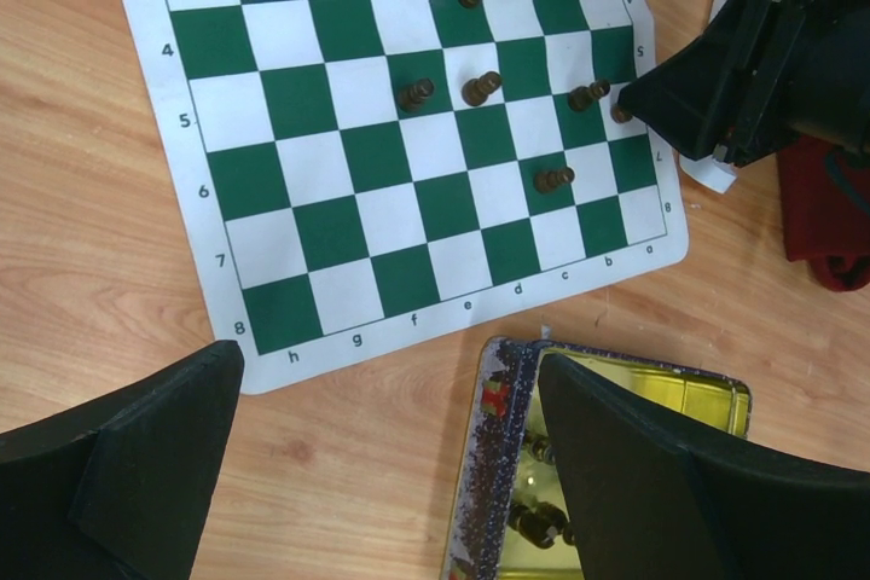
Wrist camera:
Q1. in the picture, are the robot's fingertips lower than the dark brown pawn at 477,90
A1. yes

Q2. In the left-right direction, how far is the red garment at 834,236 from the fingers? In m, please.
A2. right by 0.330m

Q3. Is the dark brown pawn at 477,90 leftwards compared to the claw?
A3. no

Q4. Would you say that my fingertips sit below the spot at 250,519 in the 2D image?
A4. no

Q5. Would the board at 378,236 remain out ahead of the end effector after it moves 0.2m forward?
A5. no

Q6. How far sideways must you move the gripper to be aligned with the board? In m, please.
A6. left by 0.008m

